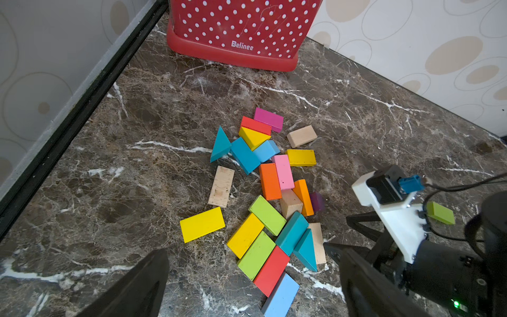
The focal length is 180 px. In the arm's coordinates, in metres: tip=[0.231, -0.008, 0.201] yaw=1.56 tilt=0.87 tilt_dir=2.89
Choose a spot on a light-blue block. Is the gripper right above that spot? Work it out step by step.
Light-blue block: at (277, 305)
Spot straight below the gripper: (216, 241)
Offset right in the picture ≈ 0.090 m
Offset up in the picture ≈ -0.080 m
Picture right, in the arm's axes = (cos(yaw), sin(yaw)) = (cos(1.56), sin(1.56)) = (0.011, 1.000)
Picture up, in the arm's axes = (-sin(yaw), cos(yaw)) = (-1.000, 0.011)
Move = offset right · picture right + offset up · picture up = 0.090 · (0.011, 1.000) + (-0.080) · (-1.000, 0.011) = (0.081, 0.089) m
Goal = tip + move = (0.231, -0.008) + (0.081, 0.089) = (0.312, 0.081) m
Length of the move = √(0.081² + 0.089²) = 0.120 m
Lined up (within 0.02 m)? 0.120 ≥ 0.02, so no
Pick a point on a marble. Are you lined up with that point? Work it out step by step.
Marble: at (129, 181)
Spot straight below the gripper: (216, 241)
Offset right in the picture ≈ -0.136 m
Offset up in the picture ≈ 0.081 m
Picture right, in the arm's axes = (cos(yaw), sin(yaw)) = (cos(1.56), sin(1.56)) = (0.011, 1.000)
Picture up, in the arm's axes = (-sin(yaw), cos(yaw)) = (-1.000, 0.011)
Move = offset right · picture right + offset up · picture up = -0.136 · (0.011, 1.000) + 0.081 · (-1.000, 0.011) = (-0.082, -0.135) m
Goal = tip + move = (0.231, -0.008) + (-0.082, -0.135) = (0.149, -0.143) m
Length of the move = √((-0.082)² + (-0.135)²) = 0.158 m
Lined up (within 0.02 m)? 0.158 ≥ 0.02, so no
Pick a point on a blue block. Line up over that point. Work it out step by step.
Blue block: at (303, 250)
Spot straight below the gripper: (216, 241)
Offset right in the picture ≈ 0.131 m
Offset up in the picture ≈ -0.013 m
Picture right, in the arm's axes = (cos(yaw), sin(yaw)) = (cos(1.56), sin(1.56)) = (0.011, 1.000)
Picture up, in the arm's axes = (-sin(yaw), cos(yaw)) = (-1.000, 0.011)
Move = offset right · picture right + offset up · picture up = 0.131 · (0.011, 1.000) + (-0.013) · (-1.000, 0.011) = (0.014, 0.131) m
Goal = tip + move = (0.231, -0.008) + (0.014, 0.131) = (0.245, 0.123) m
Length of the move = √(0.014² + 0.131²) = 0.132 m
Lined up before the move (within 0.02 m)? 0.132 ≥ 0.02, so no
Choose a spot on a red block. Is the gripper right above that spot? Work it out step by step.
Red block: at (270, 273)
Spot straight below the gripper: (216, 241)
Offset right in the picture ≈ 0.080 m
Offset up in the picture ≈ -0.042 m
Picture right, in the arm's axes = (cos(yaw), sin(yaw)) = (cos(1.56), sin(1.56)) = (0.011, 1.000)
Picture up, in the arm's axes = (-sin(yaw), cos(yaw)) = (-1.000, 0.011)
Move = offset right · picture right + offset up · picture up = 0.080 · (0.011, 1.000) + (-0.042) · (-1.000, 0.011) = (0.043, 0.080) m
Goal = tip + move = (0.231, -0.008) + (0.043, 0.080) = (0.274, 0.072) m
Length of the move = √(0.043² + 0.080²) = 0.091 m
Lined up (within 0.02 m)? 0.091 ≥ 0.02, so no
